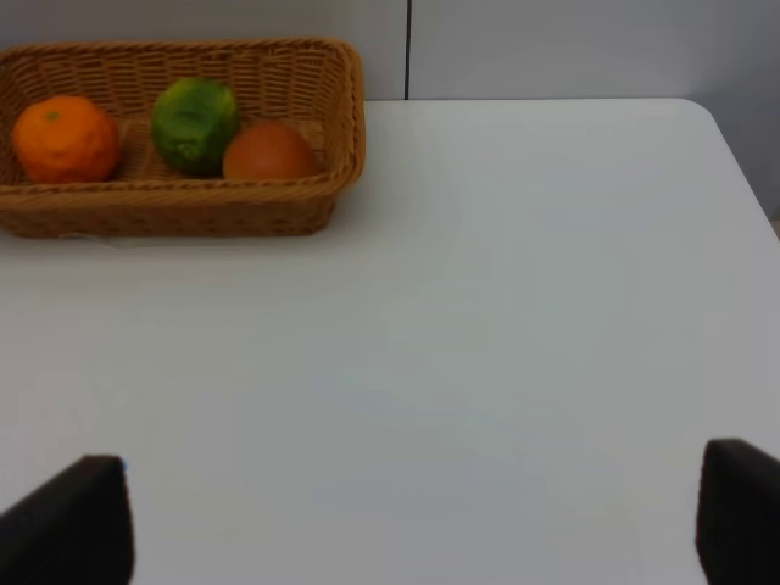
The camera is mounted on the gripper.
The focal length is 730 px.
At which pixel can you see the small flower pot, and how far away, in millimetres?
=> I can't find the small flower pot in this picture.
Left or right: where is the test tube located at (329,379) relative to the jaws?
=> I don't see the test tube anywhere in the frame.
